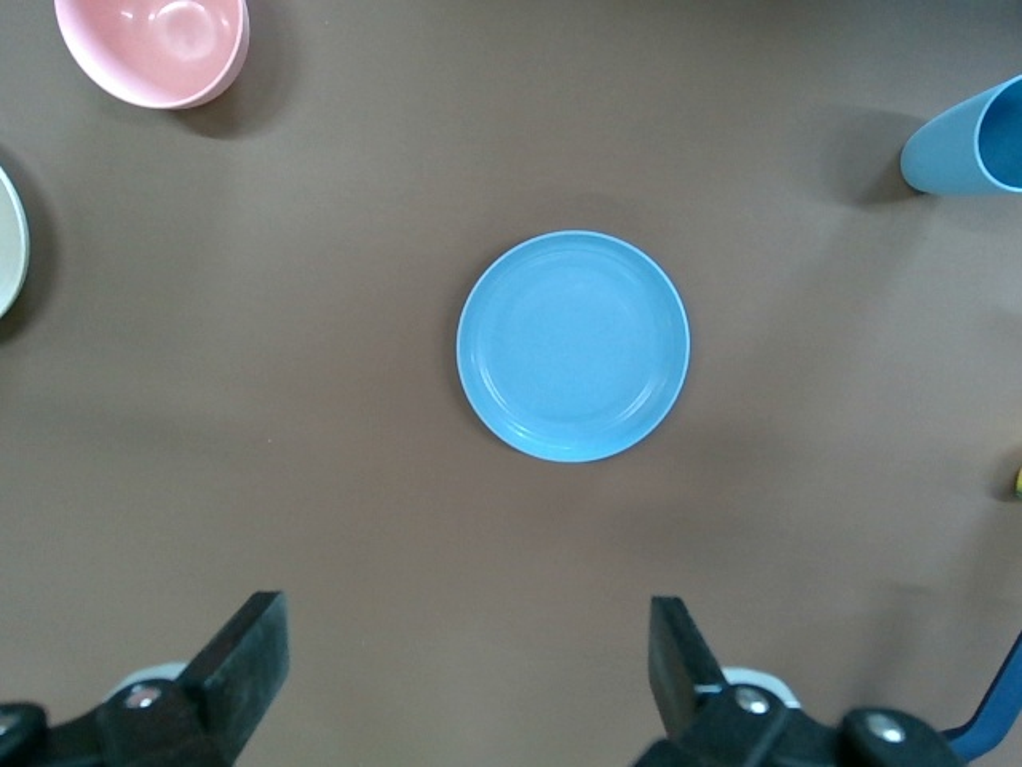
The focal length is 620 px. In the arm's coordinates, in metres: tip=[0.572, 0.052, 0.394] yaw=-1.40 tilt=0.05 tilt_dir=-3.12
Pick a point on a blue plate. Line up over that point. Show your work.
Blue plate: pixel (572, 331)
Where the gripper would land: (501, 381)
Gap right in the image: about 0.062 m
Gap up in the image: about 0.043 m
Image right, in the arm's axes = (cos(yaw), sin(yaw)) = (cos(-1.40), sin(-1.40)) = (0.170, -0.985)
Image up, in the arm's axes = (-sin(yaw), cos(yaw)) = (0.985, 0.170)
Move = gap right * image right + gap up * image up = 0.062 * (0.170, -0.985) + 0.043 * (0.985, 0.170) = (0.053, -0.054) m
Target = tip + move = (0.572, 0.052) + (0.053, -0.054) = (0.625, -0.002) m
Distance to move = sqrt(0.053^2 + (-0.054)^2) = 0.076 m
Lined up before the move (within 0.02 m)? 0.076 >= 0.02, so no
